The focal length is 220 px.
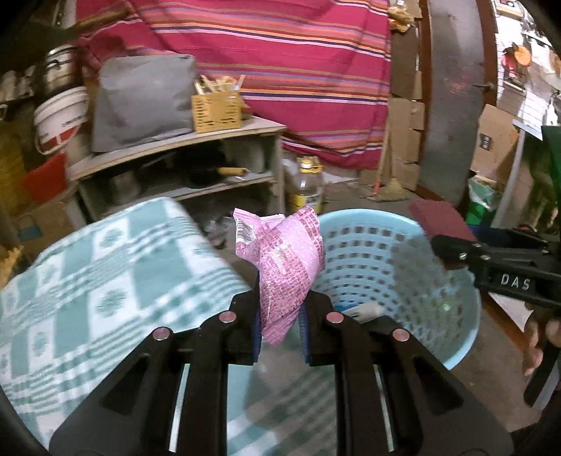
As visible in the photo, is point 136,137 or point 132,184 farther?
point 132,184

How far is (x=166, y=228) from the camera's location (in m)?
0.311

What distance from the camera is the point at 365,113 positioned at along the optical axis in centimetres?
119.1

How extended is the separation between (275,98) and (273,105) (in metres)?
0.036

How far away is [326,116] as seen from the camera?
3.618 feet

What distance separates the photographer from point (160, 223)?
32.3 cm

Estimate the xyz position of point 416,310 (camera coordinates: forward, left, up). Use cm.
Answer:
(28.2, -22.1, -14.2)

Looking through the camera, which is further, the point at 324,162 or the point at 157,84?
the point at 324,162

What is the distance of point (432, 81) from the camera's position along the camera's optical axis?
3.186 ft

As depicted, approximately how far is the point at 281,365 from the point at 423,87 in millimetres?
1717

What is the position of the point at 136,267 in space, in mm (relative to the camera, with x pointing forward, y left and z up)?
(244, 197, -60)

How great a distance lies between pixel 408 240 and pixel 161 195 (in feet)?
2.590

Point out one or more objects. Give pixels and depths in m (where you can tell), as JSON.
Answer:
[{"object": "crumpled pink wrapper", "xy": [284, 259], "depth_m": 0.102}, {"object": "light blue basket", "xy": [452, 333]}, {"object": "green checked cloth", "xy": [88, 273]}]

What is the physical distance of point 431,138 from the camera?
1.180 m

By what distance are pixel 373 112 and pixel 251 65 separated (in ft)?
2.817

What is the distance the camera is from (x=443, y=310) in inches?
8.63

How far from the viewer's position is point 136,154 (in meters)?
0.534
